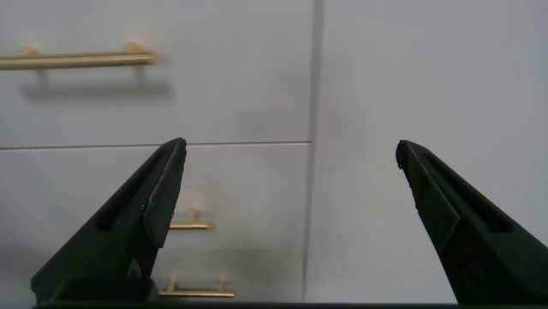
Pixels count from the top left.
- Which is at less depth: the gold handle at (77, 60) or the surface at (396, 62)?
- The gold handle at (77, 60)
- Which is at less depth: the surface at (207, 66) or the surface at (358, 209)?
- The surface at (207, 66)
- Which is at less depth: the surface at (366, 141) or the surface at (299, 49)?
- The surface at (299, 49)
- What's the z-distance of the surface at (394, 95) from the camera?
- About 280 millimeters
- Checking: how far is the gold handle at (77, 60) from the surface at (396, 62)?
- About 267 millimeters
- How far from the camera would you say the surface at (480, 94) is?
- About 280 millimeters
